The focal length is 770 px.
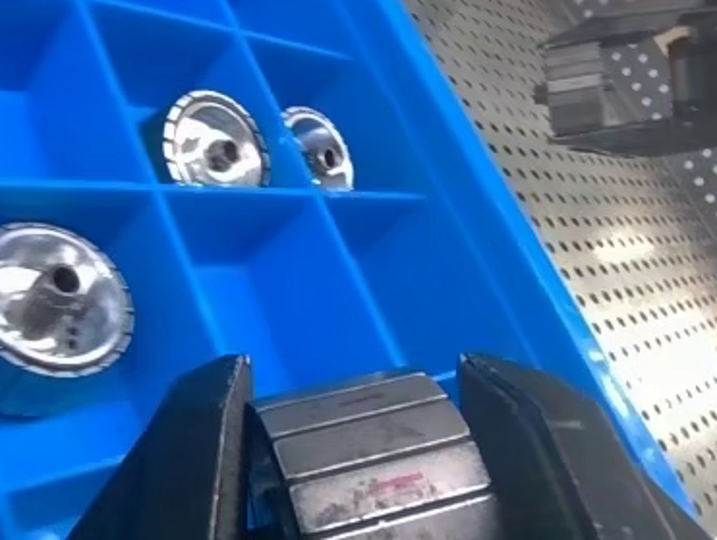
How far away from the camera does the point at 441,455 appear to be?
3.13 inches

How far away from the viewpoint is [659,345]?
43.7 cm

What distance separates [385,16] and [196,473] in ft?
0.664

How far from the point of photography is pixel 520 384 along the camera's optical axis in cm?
8.3

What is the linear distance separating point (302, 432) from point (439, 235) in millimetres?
152

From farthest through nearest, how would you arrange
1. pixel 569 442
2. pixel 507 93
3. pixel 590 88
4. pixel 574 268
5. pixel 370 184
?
pixel 507 93, pixel 574 268, pixel 590 88, pixel 370 184, pixel 569 442

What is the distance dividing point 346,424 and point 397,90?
0.174 m

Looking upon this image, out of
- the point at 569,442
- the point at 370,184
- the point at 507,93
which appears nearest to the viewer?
the point at 569,442

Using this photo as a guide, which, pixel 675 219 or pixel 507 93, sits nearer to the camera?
pixel 507 93

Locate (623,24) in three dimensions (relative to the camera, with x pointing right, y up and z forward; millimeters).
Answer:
(106, 100, 326)

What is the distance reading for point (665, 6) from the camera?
0.325 meters

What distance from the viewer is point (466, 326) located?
0.724 feet

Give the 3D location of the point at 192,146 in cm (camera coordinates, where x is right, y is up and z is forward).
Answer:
(-4.1, 3.1, 18.5)

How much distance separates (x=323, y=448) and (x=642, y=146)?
317mm

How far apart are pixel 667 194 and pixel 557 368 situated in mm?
415

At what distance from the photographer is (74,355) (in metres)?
0.137

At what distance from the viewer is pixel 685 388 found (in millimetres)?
428

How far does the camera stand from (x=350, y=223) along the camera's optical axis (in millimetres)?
220

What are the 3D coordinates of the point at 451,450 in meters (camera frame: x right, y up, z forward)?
(0.010, -0.019, 0.080)

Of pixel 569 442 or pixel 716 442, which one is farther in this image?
pixel 716 442

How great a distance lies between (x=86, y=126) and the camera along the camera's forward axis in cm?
17.1

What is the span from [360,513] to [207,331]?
8.3 centimetres

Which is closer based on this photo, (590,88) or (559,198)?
(590,88)
